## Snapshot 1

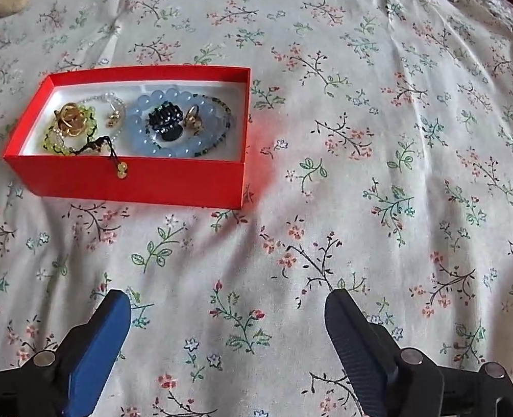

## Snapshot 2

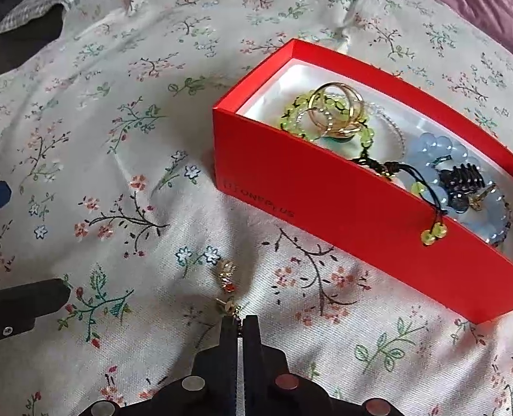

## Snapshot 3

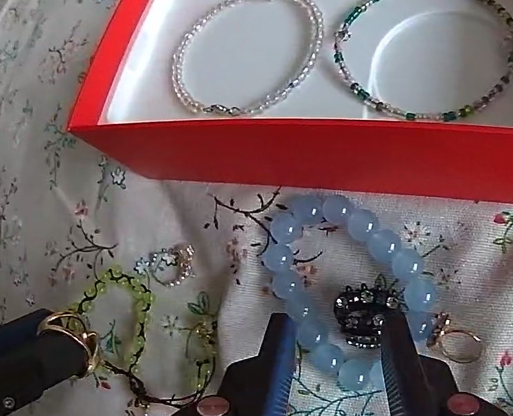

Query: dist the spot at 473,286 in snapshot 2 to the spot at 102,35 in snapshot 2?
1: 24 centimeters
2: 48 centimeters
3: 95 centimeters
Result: 2
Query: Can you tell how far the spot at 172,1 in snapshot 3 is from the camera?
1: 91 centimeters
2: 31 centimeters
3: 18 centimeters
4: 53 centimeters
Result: 3
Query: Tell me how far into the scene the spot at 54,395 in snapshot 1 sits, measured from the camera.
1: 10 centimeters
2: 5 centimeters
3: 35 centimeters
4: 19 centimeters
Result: 2
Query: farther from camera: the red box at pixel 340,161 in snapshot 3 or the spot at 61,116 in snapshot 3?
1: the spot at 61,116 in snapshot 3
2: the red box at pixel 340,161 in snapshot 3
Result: 1
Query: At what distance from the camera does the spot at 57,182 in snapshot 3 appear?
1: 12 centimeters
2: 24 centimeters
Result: 2
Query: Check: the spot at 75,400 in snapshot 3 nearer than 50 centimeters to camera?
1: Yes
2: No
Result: 1
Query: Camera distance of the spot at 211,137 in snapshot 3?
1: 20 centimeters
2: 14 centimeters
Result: 2
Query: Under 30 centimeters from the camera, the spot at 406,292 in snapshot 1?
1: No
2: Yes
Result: 2
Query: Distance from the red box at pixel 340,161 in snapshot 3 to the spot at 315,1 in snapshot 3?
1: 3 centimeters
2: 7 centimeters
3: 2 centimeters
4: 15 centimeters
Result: 2
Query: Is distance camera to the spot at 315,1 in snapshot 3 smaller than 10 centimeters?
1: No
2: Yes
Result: 1
